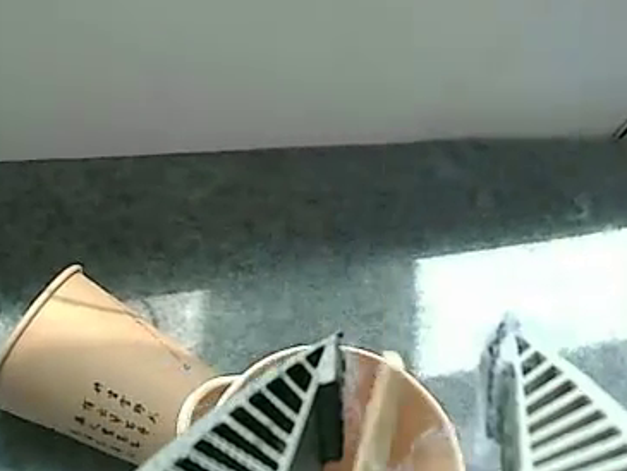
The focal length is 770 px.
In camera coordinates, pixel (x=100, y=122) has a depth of 467 millimeters.
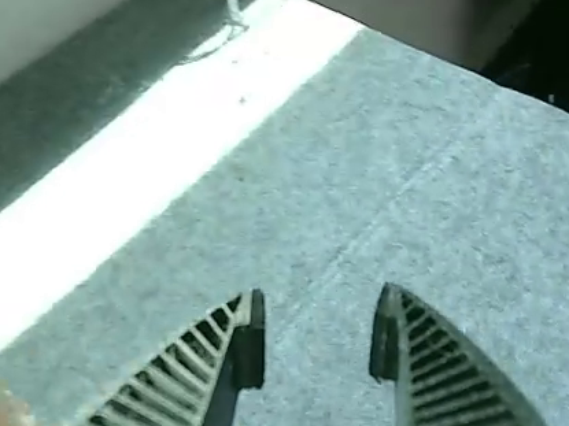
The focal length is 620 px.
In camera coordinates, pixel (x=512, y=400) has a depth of 93 millimeters.
